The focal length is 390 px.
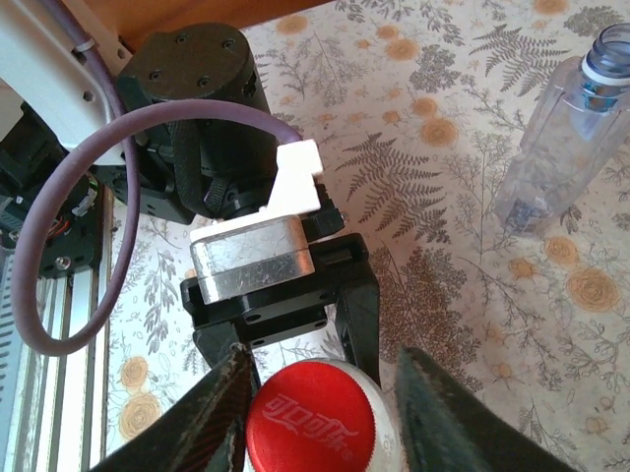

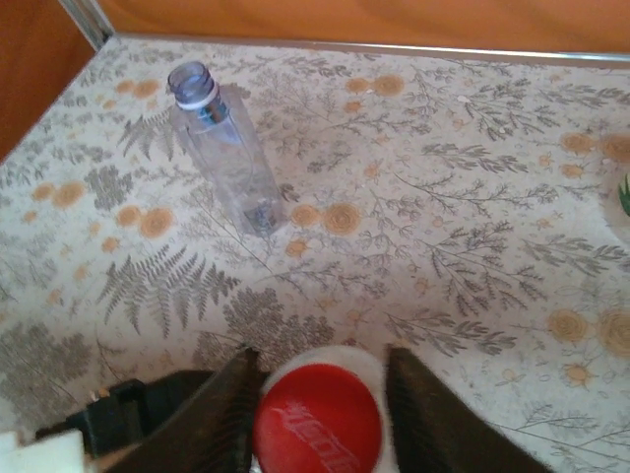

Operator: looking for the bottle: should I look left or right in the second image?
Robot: Left.
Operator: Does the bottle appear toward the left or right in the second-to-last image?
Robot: Right.
